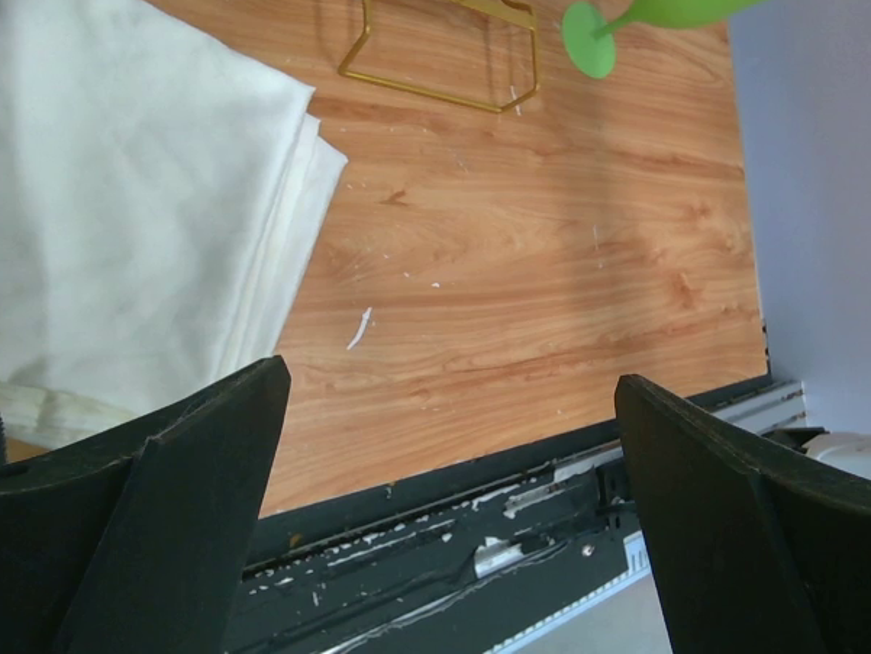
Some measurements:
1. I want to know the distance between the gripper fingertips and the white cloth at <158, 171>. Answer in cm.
25.4
